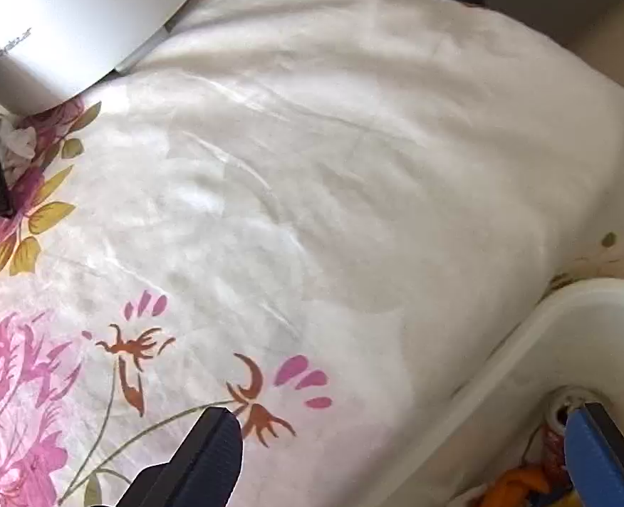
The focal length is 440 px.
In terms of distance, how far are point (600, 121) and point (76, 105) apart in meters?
0.314

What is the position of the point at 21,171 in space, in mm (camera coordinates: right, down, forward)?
(-201, -55, 299)

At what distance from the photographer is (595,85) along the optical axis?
0.171 meters

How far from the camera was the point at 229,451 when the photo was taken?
10.2 centimetres

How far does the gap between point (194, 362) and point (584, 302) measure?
163mm

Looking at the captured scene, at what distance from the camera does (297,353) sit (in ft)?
0.584

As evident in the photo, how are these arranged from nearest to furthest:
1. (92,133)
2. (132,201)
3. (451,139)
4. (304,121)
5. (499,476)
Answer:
(451,139) < (304,121) < (132,201) < (92,133) < (499,476)

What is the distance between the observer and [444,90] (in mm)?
196

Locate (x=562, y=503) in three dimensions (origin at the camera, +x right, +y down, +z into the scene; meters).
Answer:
(0.185, 0.194, 0.316)

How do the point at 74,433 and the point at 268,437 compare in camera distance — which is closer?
the point at 268,437

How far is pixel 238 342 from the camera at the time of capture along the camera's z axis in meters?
0.190

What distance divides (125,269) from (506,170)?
176mm

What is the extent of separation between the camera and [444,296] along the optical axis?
0.163 metres

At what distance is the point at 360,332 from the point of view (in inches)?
6.74

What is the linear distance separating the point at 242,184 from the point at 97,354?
4.09 inches

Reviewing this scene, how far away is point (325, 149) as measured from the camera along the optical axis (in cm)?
20.9

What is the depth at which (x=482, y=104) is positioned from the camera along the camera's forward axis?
0.187m

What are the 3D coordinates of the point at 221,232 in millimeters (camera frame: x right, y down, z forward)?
(-39, -9, 215)

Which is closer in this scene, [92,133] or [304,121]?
[304,121]

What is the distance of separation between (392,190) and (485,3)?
27.8 centimetres

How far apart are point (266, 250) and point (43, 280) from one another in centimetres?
14.6

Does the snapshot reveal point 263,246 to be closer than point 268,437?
No

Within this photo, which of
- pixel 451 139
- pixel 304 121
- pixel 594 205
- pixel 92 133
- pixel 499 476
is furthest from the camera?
pixel 499 476
